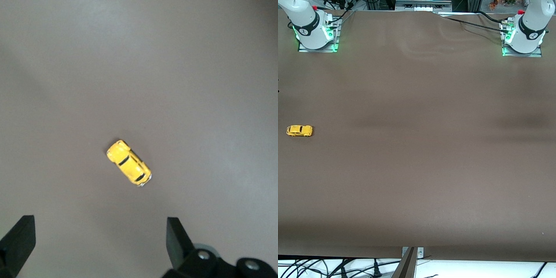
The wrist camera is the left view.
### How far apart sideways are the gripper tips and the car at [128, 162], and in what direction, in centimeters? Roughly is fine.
right: 4 centimeters

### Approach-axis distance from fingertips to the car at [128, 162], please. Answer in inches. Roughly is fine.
12 inches

